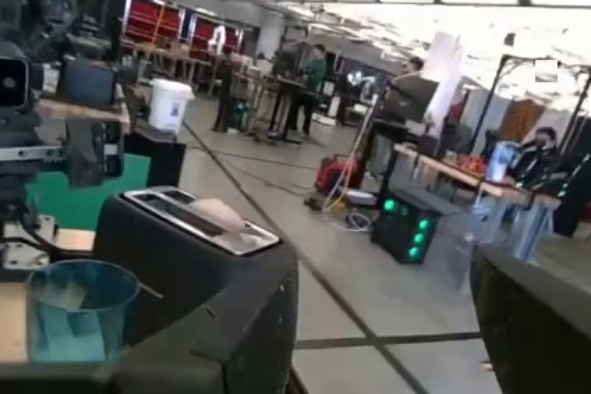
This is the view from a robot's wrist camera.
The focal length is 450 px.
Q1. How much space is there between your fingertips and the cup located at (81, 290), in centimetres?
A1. 41.6 centimeters

